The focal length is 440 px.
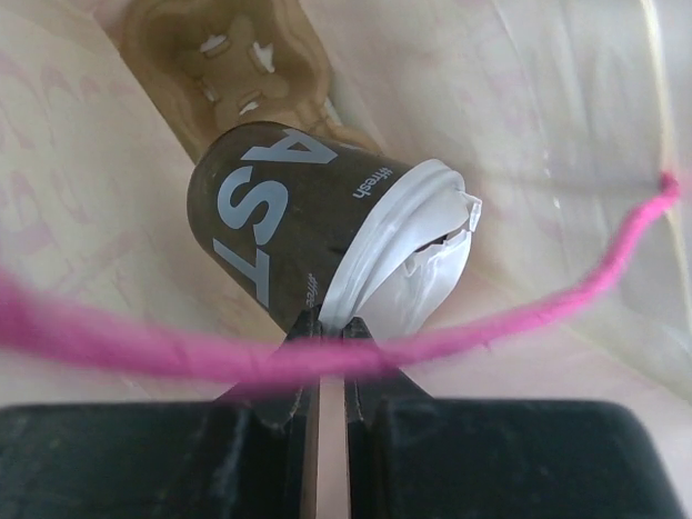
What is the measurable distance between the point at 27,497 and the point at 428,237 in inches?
4.93

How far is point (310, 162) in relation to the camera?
5.85 inches

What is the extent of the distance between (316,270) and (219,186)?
0.182 ft

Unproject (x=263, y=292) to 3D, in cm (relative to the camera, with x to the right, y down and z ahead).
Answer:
(-2.9, 1.2, 15.6)

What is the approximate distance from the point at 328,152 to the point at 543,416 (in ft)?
0.427

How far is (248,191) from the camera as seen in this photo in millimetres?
155

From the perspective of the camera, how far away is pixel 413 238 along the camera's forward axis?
138 millimetres

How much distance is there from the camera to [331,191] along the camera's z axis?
0.138m

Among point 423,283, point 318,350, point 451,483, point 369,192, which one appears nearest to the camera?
point 451,483

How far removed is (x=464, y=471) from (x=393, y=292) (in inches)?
4.78

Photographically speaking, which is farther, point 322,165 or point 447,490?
point 322,165

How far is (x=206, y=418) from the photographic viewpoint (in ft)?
0.109

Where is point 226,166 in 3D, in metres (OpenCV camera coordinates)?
(-0.045, -0.035, 0.163)

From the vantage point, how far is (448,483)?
3.0 centimetres

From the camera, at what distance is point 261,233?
15.1 centimetres

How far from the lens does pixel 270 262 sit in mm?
150

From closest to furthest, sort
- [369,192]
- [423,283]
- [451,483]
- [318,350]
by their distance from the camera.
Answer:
[451,483] < [318,350] < [369,192] < [423,283]

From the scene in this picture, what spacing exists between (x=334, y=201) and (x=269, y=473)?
95 millimetres

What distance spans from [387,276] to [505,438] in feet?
0.336

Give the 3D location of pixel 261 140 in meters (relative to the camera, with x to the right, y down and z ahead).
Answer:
(-0.032, -0.045, 0.164)

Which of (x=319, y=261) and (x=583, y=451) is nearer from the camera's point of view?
(x=583, y=451)

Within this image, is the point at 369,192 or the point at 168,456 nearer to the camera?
the point at 168,456

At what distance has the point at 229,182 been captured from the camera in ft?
0.524
